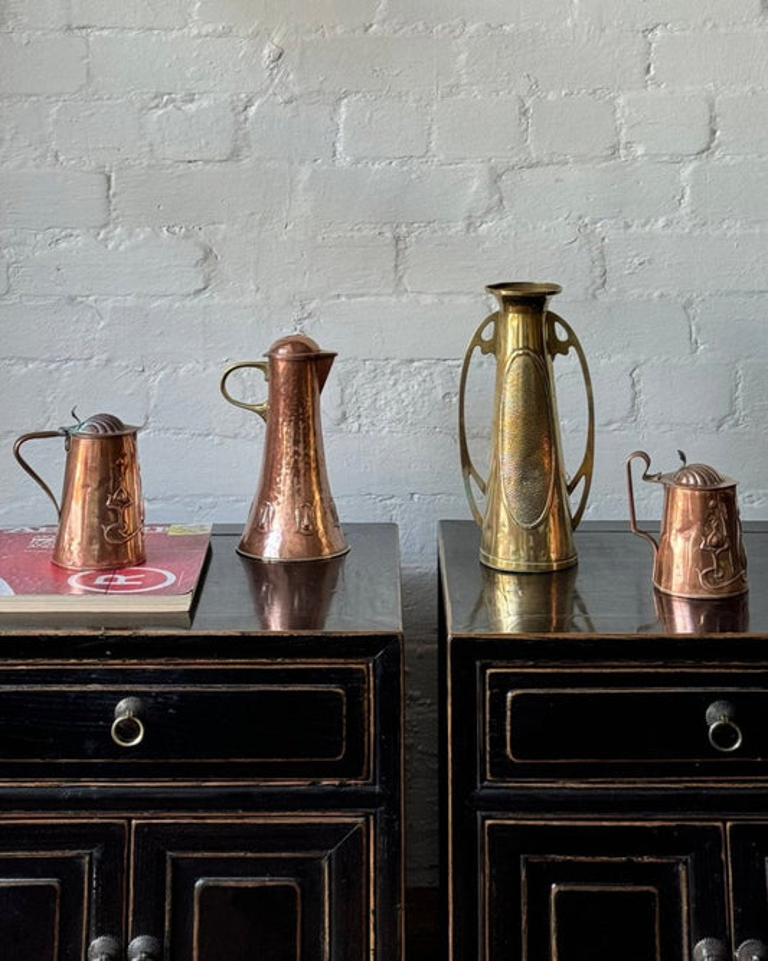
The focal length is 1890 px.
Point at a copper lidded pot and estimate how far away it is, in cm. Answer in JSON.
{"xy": [95, 494], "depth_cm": 185.1}
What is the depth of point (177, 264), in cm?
210.7
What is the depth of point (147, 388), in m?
2.136
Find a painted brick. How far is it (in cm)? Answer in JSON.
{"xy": [111, 268], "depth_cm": 210.9}
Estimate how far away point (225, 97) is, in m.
2.078
